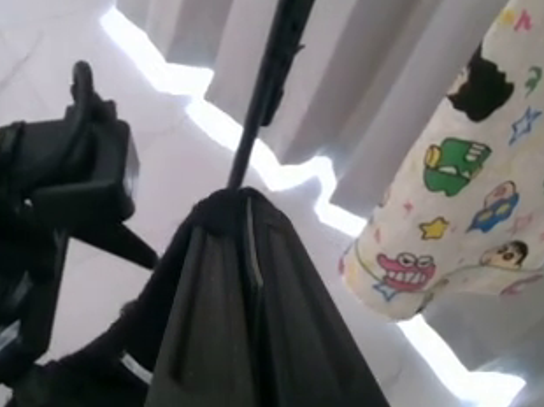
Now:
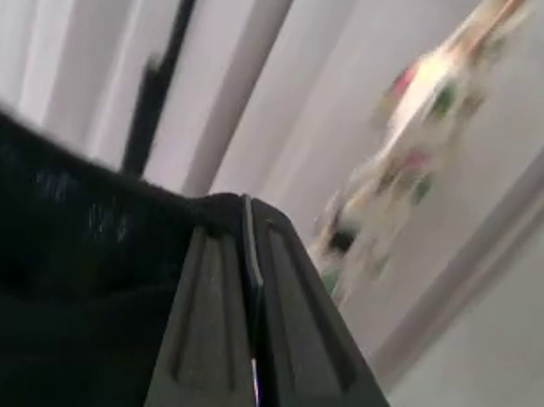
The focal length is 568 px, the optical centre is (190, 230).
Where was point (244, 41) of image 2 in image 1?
out of view
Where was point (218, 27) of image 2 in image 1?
out of view
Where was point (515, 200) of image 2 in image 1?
out of view
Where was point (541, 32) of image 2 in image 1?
out of view
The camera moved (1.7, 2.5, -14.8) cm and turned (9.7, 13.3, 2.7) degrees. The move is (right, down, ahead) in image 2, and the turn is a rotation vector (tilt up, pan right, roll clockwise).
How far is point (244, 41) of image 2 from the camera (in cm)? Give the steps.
Match in image 1: out of view, so can't triangulate
Depth by eye ≈ 119.8 cm
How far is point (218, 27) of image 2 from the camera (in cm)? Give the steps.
Match in image 1: out of view, so can't triangulate
Depth by eye ≈ 122.2 cm
